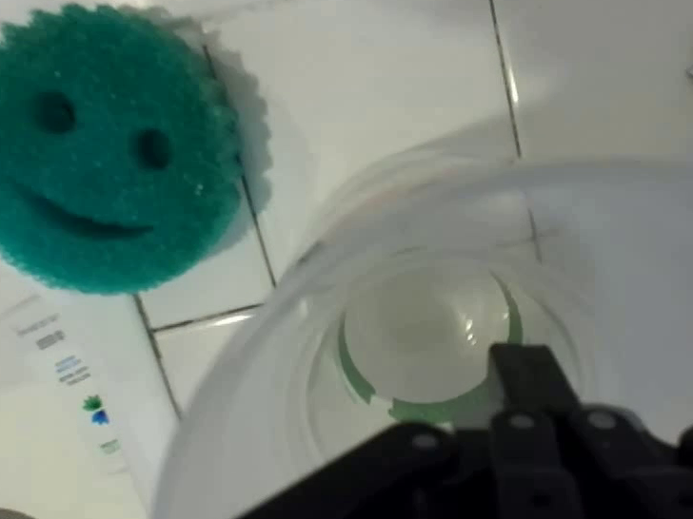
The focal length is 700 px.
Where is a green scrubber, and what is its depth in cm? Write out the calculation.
Position in the image: (89, 124)
Edges: (77, 6), (107, 293)
Size in pixels = √((107 − 77)² + (293 − 6)²) = 289 px
Physical size ≈ 9.6 cm
Depth = focal length × physical size / size in pixels = 700 × 9.6 / 289 = 23.3 cm
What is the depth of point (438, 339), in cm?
30.0
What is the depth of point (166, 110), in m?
0.237
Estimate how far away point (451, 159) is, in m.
0.282
